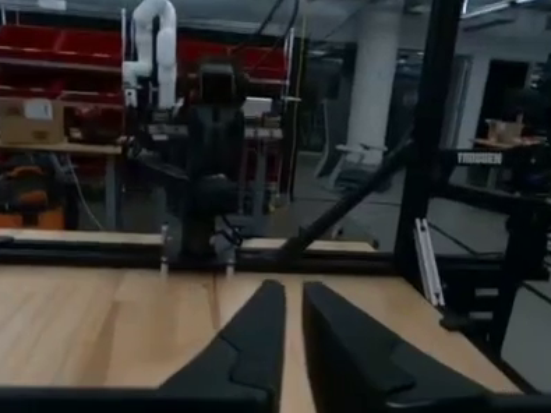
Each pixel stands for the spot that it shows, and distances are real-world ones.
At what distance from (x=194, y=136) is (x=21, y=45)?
4102 mm

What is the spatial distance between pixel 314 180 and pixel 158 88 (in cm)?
189.7

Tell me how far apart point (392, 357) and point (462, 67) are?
5.46 meters

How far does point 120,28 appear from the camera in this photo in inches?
167.13

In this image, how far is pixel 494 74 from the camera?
16.261ft

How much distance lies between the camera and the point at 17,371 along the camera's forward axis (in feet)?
1.45

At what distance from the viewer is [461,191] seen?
0.82 m

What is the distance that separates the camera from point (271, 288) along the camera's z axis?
0.328 ft

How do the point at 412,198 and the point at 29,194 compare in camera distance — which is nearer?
the point at 412,198

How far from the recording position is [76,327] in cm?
53.9

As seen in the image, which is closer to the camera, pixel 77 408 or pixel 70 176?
pixel 77 408

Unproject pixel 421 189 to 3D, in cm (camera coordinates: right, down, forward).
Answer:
(25.0, -2.9, 78.5)

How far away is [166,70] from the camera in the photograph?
282.1cm

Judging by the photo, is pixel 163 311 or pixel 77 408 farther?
pixel 163 311

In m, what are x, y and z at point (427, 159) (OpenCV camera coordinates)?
(0.253, -0.077, 0.769)

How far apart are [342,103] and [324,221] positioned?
415.2 centimetres

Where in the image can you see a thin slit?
(293, 307)

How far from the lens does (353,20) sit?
15.328ft
